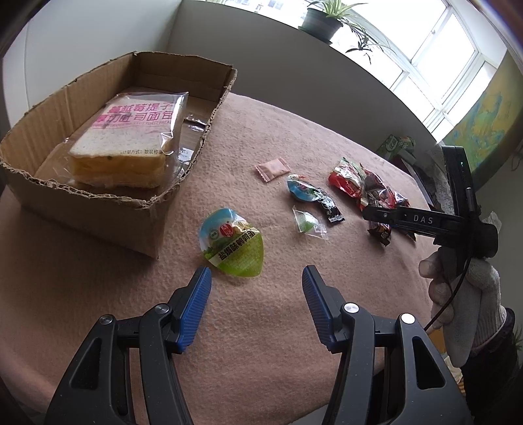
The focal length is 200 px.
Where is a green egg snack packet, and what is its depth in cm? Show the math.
Location: (231, 244)
Endpoints: (203, 222), (261, 267)
Size in pixels = sqrt((261 - 203)^2 + (267 - 222)^2) = 73 px
Real size: about 5.2 cm
Depth = focal length * real size / size in pixels = 200 * 5.2 / 73 = 14.2 cm
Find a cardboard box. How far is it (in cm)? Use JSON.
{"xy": [133, 223], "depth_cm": 8.2}
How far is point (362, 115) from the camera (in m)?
0.776
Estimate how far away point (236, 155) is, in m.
0.213
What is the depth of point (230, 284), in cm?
13.2
